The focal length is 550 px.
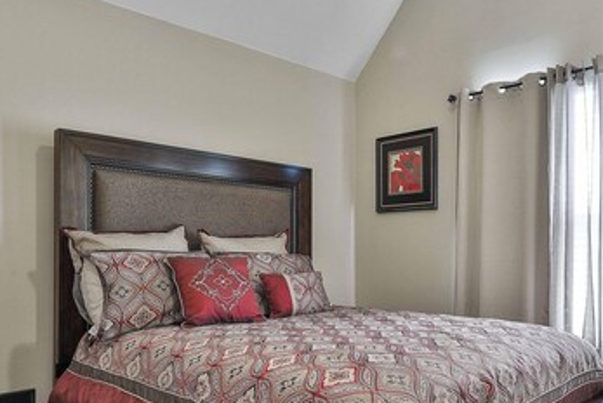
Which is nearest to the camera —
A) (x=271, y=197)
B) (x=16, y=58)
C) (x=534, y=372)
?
(x=534, y=372)

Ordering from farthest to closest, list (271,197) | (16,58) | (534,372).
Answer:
1. (271,197)
2. (16,58)
3. (534,372)

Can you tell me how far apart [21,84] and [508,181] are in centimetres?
277

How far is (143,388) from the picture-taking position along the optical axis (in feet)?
7.25

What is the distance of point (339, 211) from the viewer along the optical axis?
444 cm

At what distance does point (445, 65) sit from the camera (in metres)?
3.93

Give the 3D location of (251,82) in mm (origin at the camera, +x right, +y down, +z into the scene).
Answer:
(-326, -821, 4062)

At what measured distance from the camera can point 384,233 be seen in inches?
167

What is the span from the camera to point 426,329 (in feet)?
7.72

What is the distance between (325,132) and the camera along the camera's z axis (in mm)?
4439

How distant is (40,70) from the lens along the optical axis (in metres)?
3.25

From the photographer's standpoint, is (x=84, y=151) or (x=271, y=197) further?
(x=271, y=197)

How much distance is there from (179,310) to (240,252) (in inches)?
26.9

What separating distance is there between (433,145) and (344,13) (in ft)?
3.81

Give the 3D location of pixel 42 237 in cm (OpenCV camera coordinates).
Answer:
(-135, 21, 318)

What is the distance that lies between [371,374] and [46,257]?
7.37 feet

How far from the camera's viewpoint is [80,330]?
3.08m

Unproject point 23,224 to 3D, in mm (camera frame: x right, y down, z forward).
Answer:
(-1420, 138, 3133)

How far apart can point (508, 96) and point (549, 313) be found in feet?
4.57

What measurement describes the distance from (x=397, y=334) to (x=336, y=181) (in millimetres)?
2350

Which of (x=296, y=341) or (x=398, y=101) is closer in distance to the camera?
(x=296, y=341)

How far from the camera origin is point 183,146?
3.68m

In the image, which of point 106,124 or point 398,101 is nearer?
point 106,124
